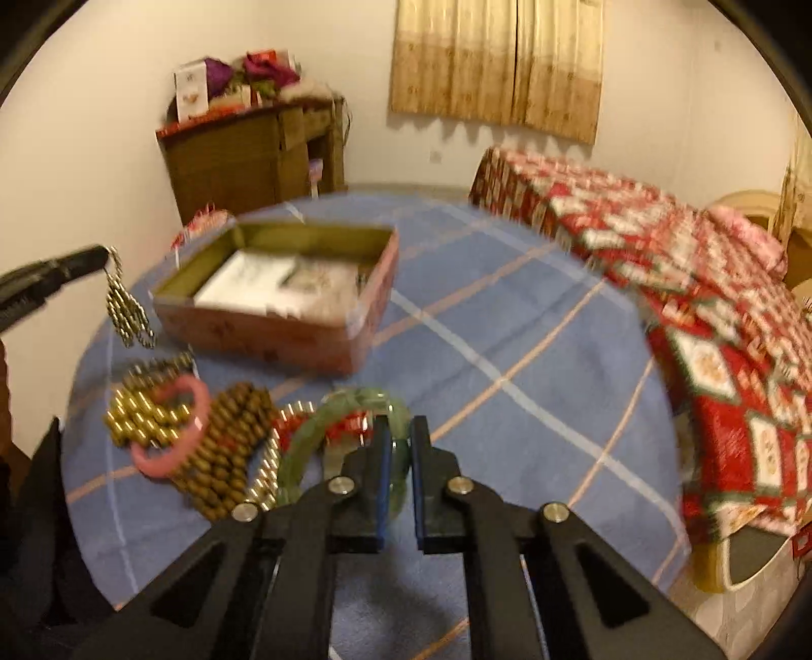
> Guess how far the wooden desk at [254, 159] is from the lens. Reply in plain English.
I'd say 98.4 centimeters.
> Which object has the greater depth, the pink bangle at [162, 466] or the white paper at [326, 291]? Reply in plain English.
That's the white paper.
